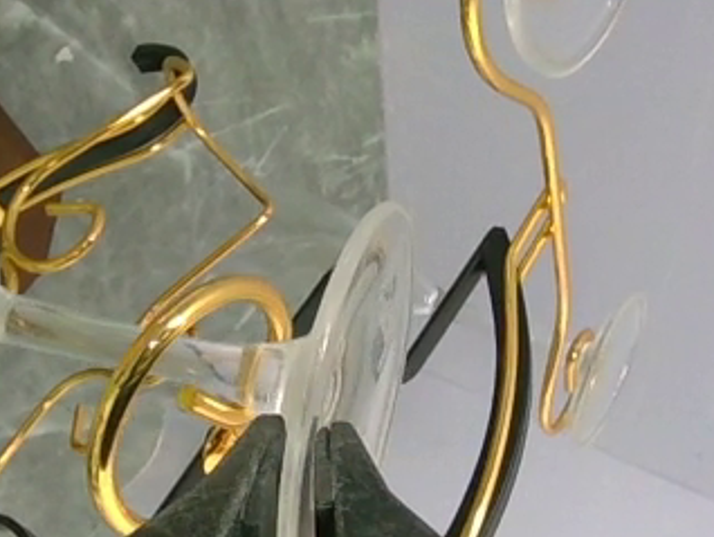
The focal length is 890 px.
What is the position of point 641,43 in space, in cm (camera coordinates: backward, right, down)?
(-52.6, 16.5, -13.0)

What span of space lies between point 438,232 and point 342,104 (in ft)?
0.464

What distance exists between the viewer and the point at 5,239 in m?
0.382

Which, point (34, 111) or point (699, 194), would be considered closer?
point (34, 111)

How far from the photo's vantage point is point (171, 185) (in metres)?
0.511

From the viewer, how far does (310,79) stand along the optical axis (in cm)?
58.7

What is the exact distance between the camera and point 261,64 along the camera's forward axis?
1.781 feet

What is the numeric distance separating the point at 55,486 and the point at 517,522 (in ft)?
1.110

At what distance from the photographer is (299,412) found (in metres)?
0.162

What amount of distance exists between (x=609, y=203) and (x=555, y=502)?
0.763 ft

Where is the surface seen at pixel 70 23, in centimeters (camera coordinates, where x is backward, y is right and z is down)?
(-41.9, -13.5, -11.5)

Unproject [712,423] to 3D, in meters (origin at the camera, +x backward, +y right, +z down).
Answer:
(-0.629, 0.254, 0.111)

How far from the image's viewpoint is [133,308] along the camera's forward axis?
0.517 m

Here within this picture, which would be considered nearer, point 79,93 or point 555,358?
point 555,358

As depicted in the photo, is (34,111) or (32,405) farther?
(32,405)

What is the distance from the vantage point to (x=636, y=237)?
1.955ft

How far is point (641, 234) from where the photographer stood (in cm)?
59.2

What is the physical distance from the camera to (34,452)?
48.6cm

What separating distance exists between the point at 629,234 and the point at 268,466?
0.518 metres

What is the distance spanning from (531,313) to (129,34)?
1.231 feet

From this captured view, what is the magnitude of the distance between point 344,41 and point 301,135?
7.0cm

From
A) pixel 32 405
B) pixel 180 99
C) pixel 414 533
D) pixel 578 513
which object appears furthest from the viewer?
pixel 578 513

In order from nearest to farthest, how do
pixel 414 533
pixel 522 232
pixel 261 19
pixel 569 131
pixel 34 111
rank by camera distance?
pixel 414 533
pixel 522 232
pixel 34 111
pixel 261 19
pixel 569 131
